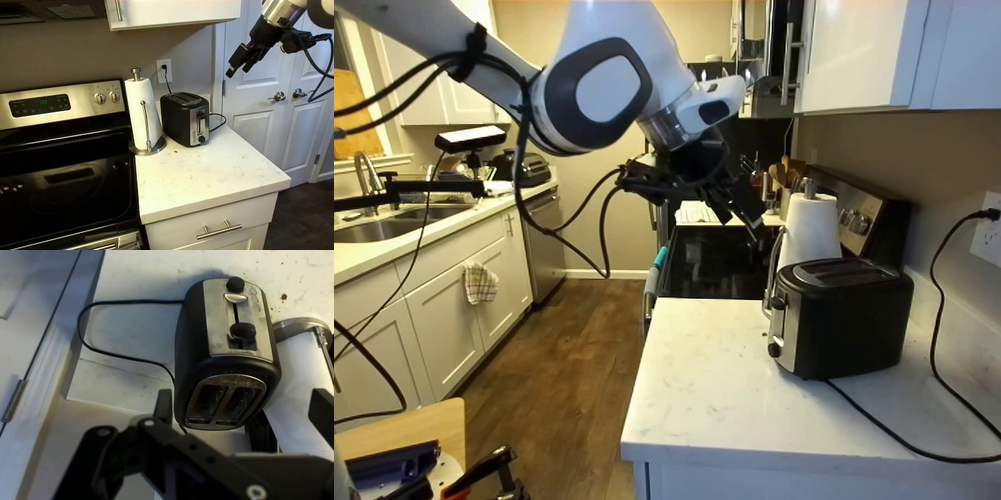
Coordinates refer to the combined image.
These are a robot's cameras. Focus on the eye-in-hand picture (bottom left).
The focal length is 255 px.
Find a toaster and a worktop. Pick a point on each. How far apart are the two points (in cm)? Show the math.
Toaster: at (228, 366), depth ≈ 33.5 cm
Worktop: at (145, 277), depth ≈ 43.1 cm
Gap across the image ≈ 20.0 cm
Depth gap = 43.1 − 33.5 = 9.6 cm
Distance = √(gap across the image² + depth gap²) = √(20.0² + 9.6²) = 22.2 cm
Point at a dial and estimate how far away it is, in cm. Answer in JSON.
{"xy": [235, 284], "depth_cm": 38.5}
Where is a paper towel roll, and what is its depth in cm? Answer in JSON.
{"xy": [301, 388], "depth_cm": 46.9}
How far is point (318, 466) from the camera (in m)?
0.09
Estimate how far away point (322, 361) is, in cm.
47.5
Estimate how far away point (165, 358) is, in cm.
60.5
